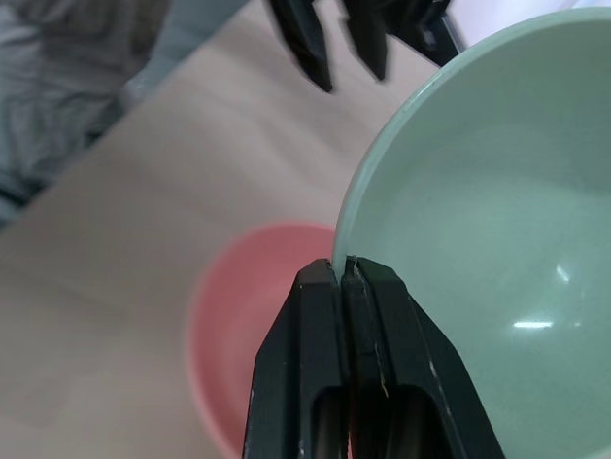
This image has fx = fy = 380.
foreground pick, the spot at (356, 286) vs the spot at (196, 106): the spot at (356, 286)
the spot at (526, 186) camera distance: 5.1 inches
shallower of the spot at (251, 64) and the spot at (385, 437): the spot at (385, 437)
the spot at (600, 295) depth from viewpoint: 5.5 inches
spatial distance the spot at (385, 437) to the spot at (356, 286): 1.1 inches
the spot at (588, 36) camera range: 3.5 inches
